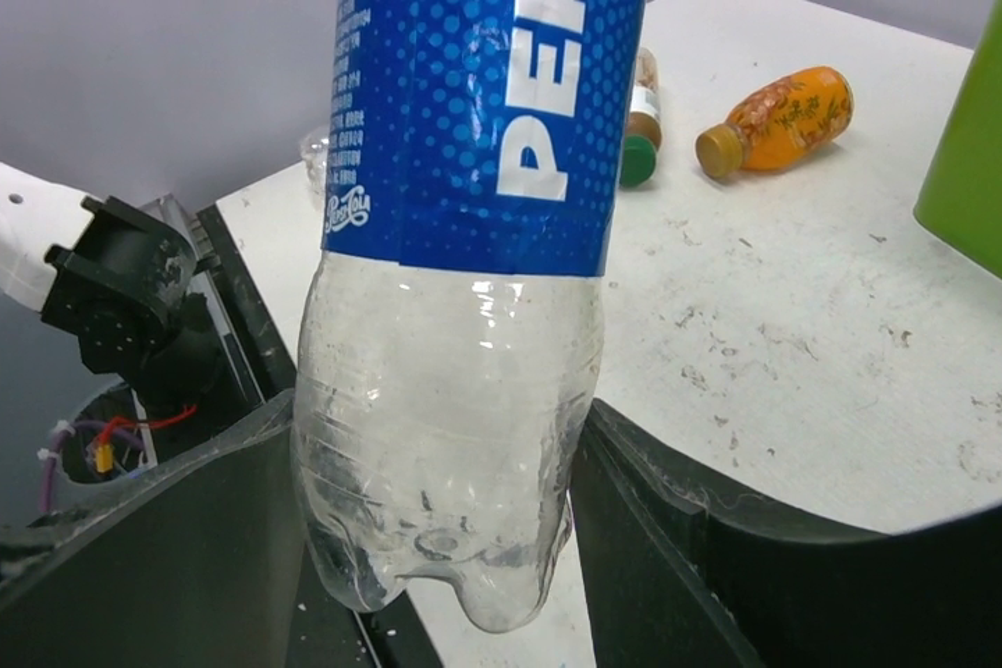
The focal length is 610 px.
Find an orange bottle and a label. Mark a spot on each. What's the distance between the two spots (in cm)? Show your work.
Orange bottle: at (791, 117), depth ≈ 48.3 cm
Label: at (480, 110), depth ≈ 8.8 cm
Gap across the image ≈ 30.4 cm
Depth gap = 48.3 - 8.8 = 39.5 cm
Straight-line distance = sqrt(gap across the image^2 + depth gap^2) = sqrt(30.4^2 + 39.5^2) = 49.8 cm
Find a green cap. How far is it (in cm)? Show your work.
Location: (643, 163)
Edge pixels: (636, 185), (641, 135)
Span in pixels = sqrt((641 - 636)^2 + (185 - 135)^2) = 50 px
Physical span ≈ 4.1 cm
Depth = focal length * physical span / span in pixels = 610 * 4.1 / 50 = 50.0 cm
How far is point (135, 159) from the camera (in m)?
0.623
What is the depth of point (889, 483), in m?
0.329
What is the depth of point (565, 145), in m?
0.093
